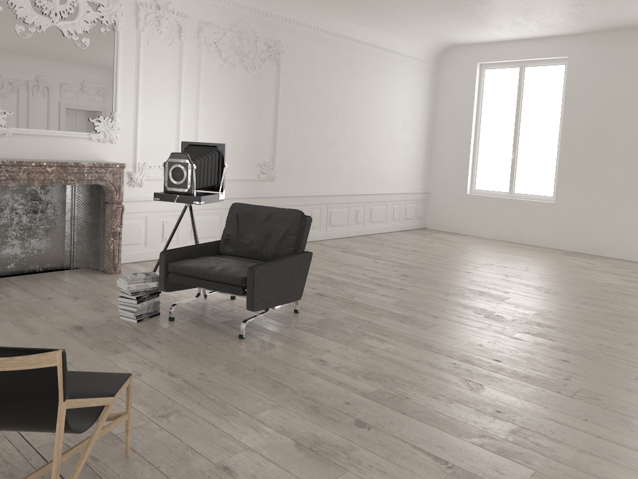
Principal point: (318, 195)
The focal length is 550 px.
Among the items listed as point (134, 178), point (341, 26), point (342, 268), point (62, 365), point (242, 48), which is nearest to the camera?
point (62, 365)

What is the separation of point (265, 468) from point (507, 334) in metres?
2.94

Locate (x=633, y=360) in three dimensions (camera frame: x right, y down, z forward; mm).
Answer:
(2490, 1307, 4355)

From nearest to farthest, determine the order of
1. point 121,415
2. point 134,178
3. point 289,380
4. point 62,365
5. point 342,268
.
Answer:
point 62,365 < point 121,415 < point 289,380 < point 134,178 < point 342,268

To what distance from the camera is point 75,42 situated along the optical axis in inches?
238

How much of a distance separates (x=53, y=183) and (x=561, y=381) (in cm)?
491

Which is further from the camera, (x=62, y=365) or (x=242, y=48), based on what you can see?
(x=242, y=48)

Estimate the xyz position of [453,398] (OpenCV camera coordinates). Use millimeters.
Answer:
(849, 1280, 3468)

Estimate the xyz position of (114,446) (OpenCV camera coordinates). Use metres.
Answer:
(-1.00, 1.23, 2.71)

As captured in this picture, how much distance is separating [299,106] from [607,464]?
674 centimetres

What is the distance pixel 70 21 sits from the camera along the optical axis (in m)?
5.97

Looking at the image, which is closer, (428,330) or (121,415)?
(121,415)

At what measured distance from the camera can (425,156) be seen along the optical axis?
38.0 ft

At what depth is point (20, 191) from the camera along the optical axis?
588 centimetres

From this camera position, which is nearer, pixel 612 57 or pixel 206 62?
pixel 206 62

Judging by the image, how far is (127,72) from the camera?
6.52 metres

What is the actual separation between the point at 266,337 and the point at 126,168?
3.27 meters

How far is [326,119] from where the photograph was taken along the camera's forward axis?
919 cm

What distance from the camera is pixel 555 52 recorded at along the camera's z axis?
9971mm

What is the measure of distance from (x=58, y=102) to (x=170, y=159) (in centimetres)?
172

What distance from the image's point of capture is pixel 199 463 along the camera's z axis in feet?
8.53

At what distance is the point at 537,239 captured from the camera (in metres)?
10.3

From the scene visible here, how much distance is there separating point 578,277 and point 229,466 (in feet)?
20.6
